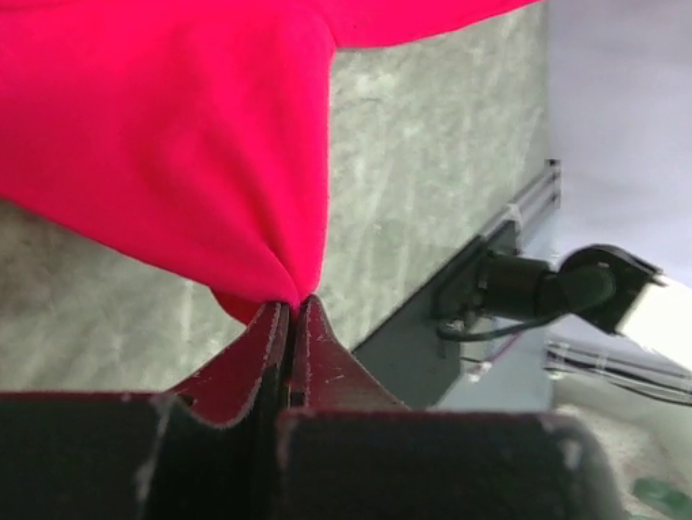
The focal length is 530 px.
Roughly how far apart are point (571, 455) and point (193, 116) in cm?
18.9

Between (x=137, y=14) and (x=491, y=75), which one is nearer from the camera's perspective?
(x=137, y=14)

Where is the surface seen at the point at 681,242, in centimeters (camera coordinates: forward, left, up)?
(69.7, -43.0, 2.3)

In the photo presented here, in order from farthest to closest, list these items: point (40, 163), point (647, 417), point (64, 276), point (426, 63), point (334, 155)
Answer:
point (647, 417) > point (426, 63) > point (334, 155) > point (64, 276) > point (40, 163)

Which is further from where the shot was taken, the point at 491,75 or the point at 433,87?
the point at 491,75

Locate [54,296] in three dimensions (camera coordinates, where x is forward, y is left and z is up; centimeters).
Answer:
(19.7, 11.1, -1.4)

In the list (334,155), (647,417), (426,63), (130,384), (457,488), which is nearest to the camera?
(457,488)

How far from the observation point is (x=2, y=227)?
0.583 feet

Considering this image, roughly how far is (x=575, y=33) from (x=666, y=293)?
1.247 ft

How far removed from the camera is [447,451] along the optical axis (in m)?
0.032

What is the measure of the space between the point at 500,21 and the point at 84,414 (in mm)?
565

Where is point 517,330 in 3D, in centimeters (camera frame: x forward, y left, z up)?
(51.1, -16.1, -6.6)

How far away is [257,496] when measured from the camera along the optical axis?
6.1 cm

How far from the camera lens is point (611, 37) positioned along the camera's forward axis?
639 millimetres

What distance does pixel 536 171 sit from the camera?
68.1cm

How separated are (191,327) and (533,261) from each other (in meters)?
0.365

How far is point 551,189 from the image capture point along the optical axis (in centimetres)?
73.3

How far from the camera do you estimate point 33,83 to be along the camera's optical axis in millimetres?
171

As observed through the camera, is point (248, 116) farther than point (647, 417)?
No

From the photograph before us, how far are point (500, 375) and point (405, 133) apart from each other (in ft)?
1.264

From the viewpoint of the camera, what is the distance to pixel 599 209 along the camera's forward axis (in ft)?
2.415

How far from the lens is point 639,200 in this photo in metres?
0.702

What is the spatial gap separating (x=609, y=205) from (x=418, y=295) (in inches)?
16.51
